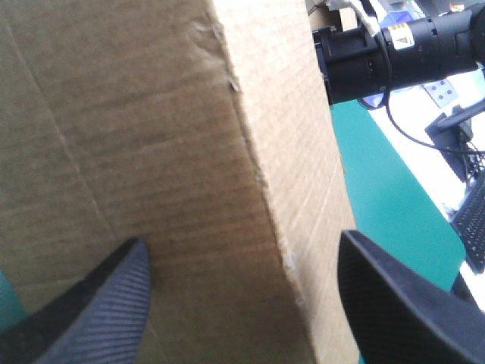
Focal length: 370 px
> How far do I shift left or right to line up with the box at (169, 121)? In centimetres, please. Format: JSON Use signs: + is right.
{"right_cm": -2.1}
